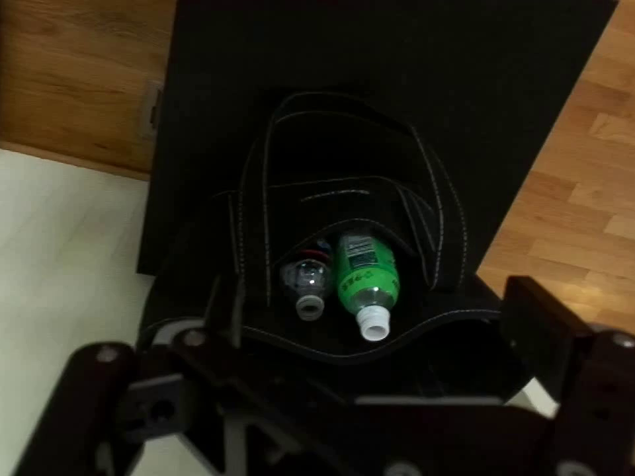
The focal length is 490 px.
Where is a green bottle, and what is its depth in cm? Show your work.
Position in the image: (368, 277)
Opposite edges: (336, 287), (399, 287)
Size in pixels = 399 - 336 = 63 px
Real size ≈ 6.4 cm
Depth = focal length · real size / size in pixels = 490 · 6.4 / 63 = 49.8 cm
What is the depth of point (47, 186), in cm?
102.6
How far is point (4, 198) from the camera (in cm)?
94.1
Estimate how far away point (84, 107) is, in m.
1.102
